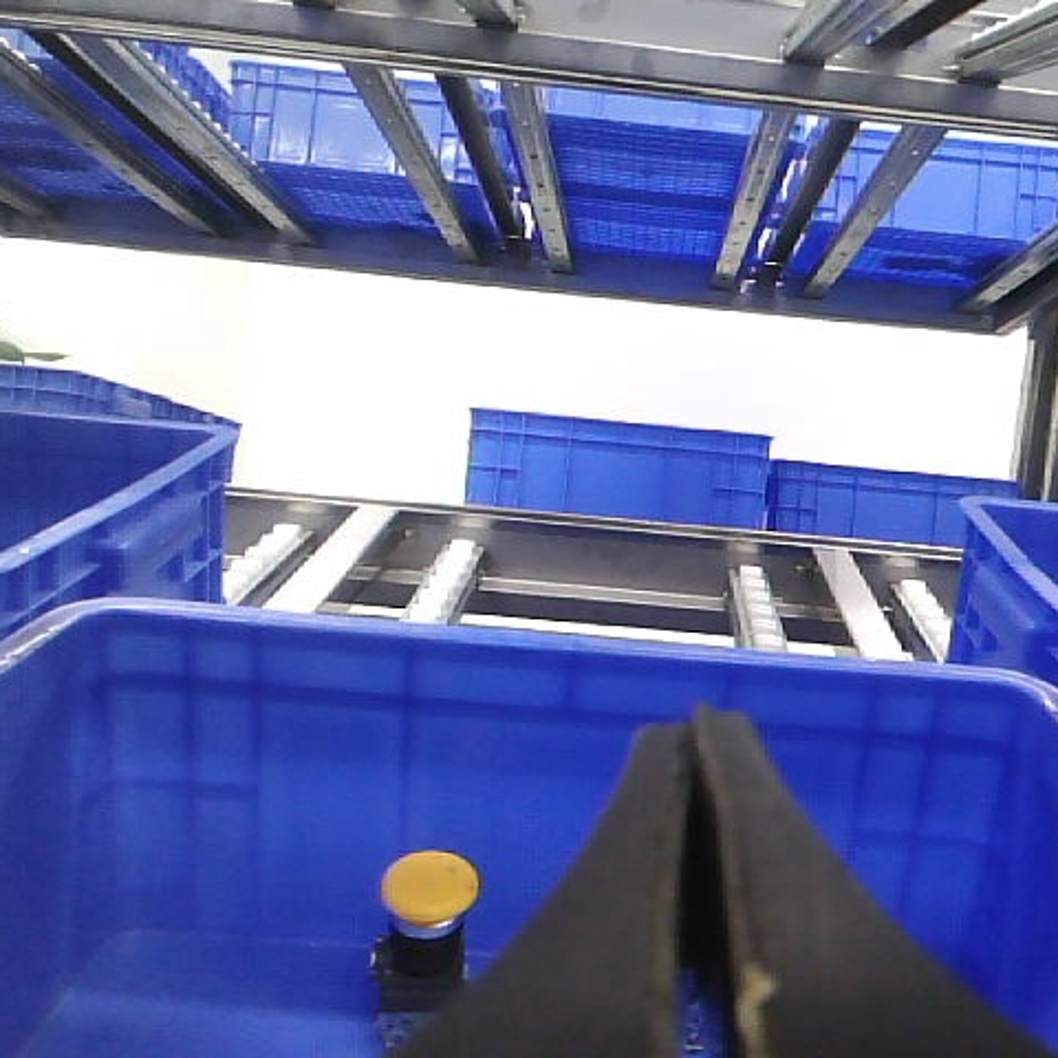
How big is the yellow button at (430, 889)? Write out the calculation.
Physical size ≈ 3.6 cm
Endpoints: (382, 889), (479, 889)
Size in pixels = 479 − 382 = 97 px
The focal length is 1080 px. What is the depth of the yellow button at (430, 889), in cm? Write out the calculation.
Depth = focal length × physical size / size in pixels = 1080 × 3.6 / 97 = 40.1 cm
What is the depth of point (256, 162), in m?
1.240
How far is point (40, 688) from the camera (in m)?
0.409
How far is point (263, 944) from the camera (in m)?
0.477
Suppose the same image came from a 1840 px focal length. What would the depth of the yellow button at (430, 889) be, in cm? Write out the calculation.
Depth = focal length × physical size / size in pixels = 1840 × 3.6 / 97 = 68.3 cm
